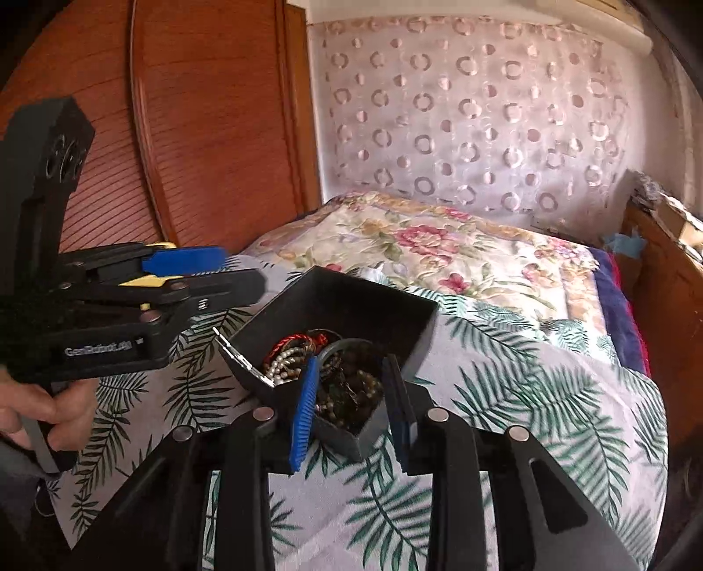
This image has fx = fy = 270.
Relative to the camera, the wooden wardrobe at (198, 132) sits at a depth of 69 cm.
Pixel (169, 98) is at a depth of 54 cm.
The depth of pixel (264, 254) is 88 cm.
